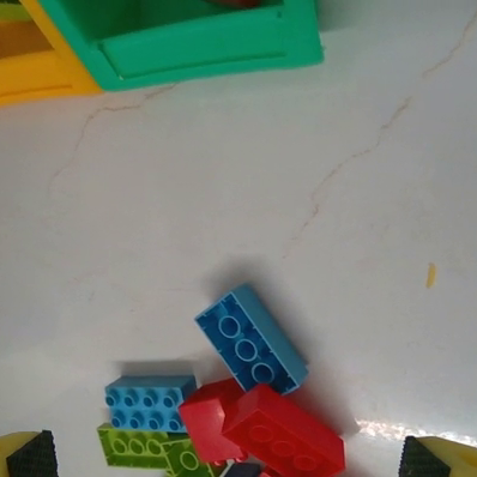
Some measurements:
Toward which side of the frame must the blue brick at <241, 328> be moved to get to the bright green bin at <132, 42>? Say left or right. Left.
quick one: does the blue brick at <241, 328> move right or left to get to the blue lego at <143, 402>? Left.
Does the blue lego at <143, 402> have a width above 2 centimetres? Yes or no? Yes.
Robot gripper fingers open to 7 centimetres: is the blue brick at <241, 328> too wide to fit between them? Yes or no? No.
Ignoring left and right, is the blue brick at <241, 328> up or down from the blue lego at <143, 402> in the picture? Up.
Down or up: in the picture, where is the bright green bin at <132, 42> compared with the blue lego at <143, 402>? Up.
